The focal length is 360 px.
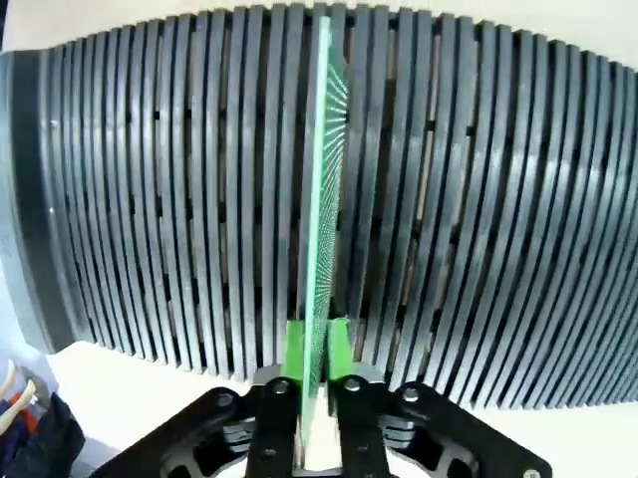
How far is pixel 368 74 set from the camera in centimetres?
12.1

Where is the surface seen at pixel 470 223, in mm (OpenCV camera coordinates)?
(59, -8, 133)

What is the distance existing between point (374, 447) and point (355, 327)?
0.268ft

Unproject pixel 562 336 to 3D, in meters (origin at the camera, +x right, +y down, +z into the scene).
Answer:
(0.118, 0.045, 0.144)

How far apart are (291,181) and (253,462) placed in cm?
10.0

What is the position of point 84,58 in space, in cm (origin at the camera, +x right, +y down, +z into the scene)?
(-11.2, -8.9, 13.1)

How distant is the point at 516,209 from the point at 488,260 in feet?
0.081

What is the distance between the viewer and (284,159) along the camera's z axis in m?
0.135

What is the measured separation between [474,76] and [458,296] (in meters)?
0.089

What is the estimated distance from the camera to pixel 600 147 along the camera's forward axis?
0.369 feet

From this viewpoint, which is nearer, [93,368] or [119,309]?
[119,309]

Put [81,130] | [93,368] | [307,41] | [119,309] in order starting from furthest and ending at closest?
[93,368] > [119,309] > [81,130] > [307,41]

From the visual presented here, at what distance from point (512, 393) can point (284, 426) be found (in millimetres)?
137

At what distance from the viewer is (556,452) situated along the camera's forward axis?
189 mm

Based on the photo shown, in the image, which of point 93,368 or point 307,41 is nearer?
point 307,41

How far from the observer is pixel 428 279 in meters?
0.146

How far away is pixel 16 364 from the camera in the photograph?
1.430m

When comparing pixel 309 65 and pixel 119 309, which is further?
pixel 119 309

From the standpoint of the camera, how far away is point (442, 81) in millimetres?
117

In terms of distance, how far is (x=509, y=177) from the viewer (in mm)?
125

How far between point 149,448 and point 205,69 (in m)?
0.134

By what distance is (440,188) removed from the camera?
13.2cm

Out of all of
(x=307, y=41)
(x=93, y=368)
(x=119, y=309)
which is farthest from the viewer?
(x=93, y=368)
